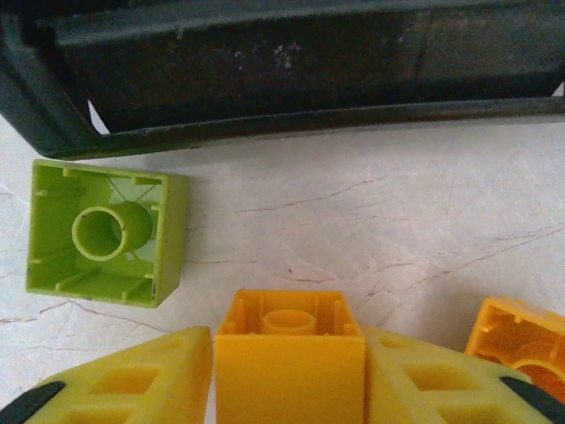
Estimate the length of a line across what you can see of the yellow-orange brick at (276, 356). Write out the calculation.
Physical span ≈ 3.1 cm
Edges: (214, 356), (365, 356)
Span in pixels = 365 - 214 = 151 px
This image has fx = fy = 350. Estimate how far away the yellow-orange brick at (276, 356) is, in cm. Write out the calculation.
Distance from the camera = focal length · physical span / span in pixels = 350 · 3.1 / 151 = 7.2 cm
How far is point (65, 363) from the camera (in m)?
0.107
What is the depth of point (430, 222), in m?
0.100
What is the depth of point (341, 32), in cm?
5.6
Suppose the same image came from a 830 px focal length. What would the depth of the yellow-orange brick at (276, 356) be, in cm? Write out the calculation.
Distance from the camera = focal length · physical span / span in pixels = 830 · 3.1 / 151 = 17.0 cm
